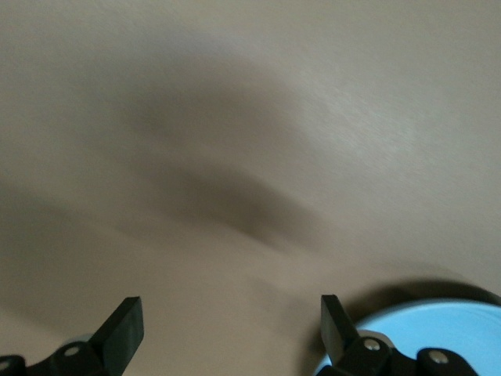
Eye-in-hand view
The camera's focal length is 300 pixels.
The up/down move of the end effector in its own frame that lines it up with the blue plate @ (422,338) is 57 mm down.
The camera sees the blue plate @ (422,338) at a depth of 223 mm.
Relative to the jaws, the side-to-side position of the blue plate @ (422,338) is 138 mm right.
